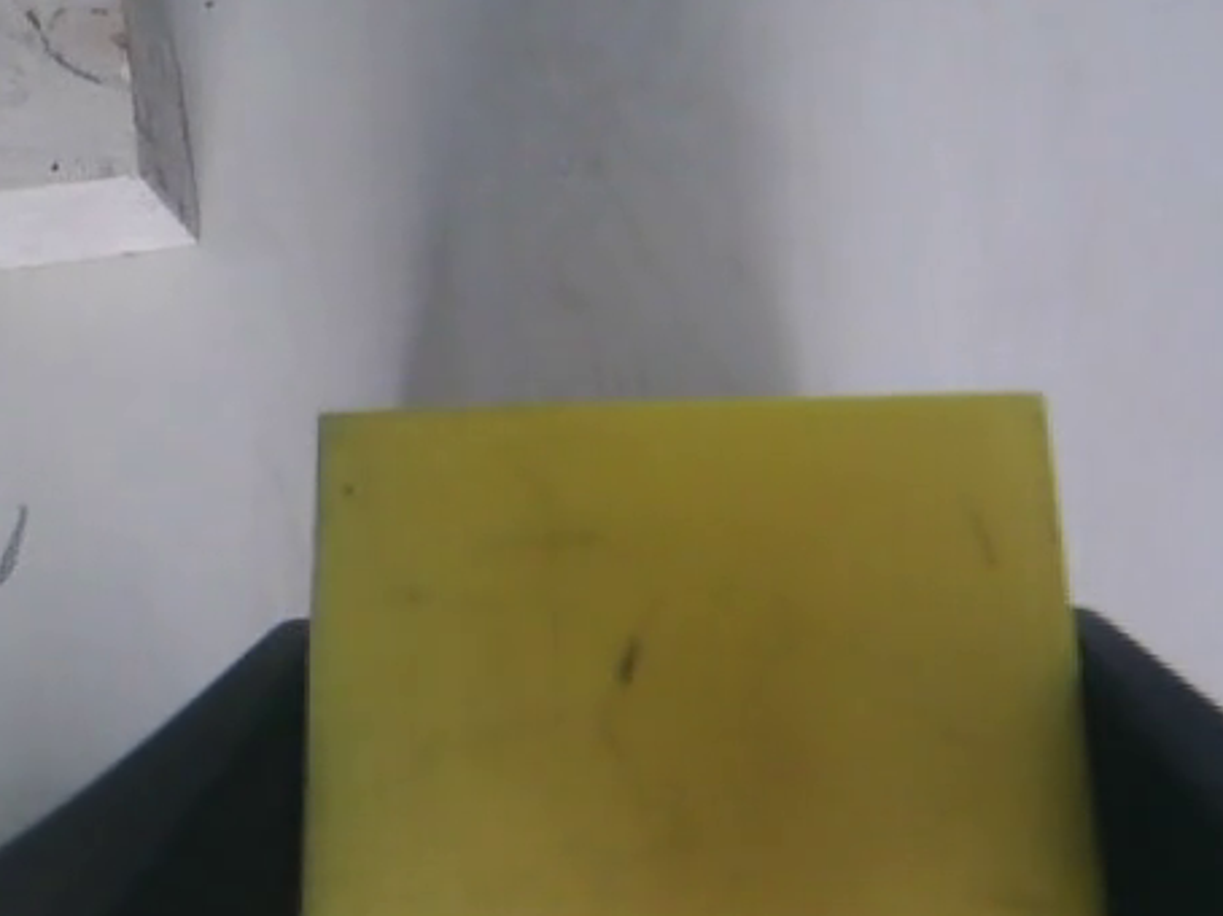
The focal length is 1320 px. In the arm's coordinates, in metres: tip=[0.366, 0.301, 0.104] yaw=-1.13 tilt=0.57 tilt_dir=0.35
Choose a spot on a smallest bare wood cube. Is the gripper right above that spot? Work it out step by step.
Smallest bare wood cube: at (25, 87)
Spot straight below the gripper: (689, 715)
Error right in the picture ≈ -0.104 m
Error up in the picture ≈ 0.094 m
Picture right, in the arm's axes = (cos(yaw), sin(yaw)) = (cos(-1.13), sin(-1.13)) = (0.427, -0.904)
Picture up, in the arm's axes = (-sin(yaw), cos(yaw)) = (0.904, 0.427)
Move = error right × picture right + error up × picture up = -0.104 × (0.427, -0.904) + 0.094 × (0.904, 0.427) = (0.041, 0.134) m
Goal = tip + move = (0.366, 0.301) + (0.041, 0.134) = (0.407, 0.435) m
Distance to move = √(0.041² + 0.134²) = 0.140 m
Lined up (within 0.02 m)? 0.140 ≥ 0.02, so no
